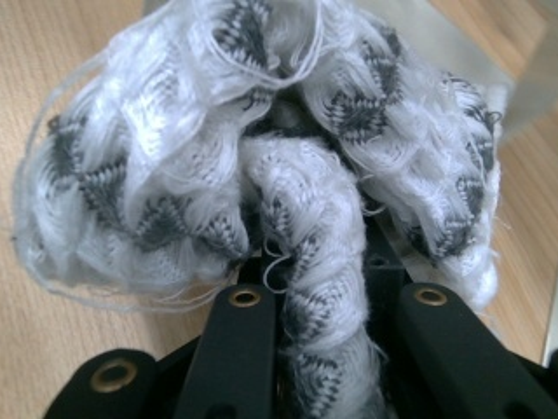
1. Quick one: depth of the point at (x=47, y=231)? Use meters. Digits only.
0.068
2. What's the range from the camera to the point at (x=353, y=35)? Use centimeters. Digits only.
6.7
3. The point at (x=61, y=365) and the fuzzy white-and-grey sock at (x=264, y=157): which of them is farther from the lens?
point at (x=61, y=365)
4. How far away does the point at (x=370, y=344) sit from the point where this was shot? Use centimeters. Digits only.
7.2
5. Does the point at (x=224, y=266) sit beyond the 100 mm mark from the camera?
no
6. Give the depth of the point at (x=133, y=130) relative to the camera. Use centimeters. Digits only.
6.5
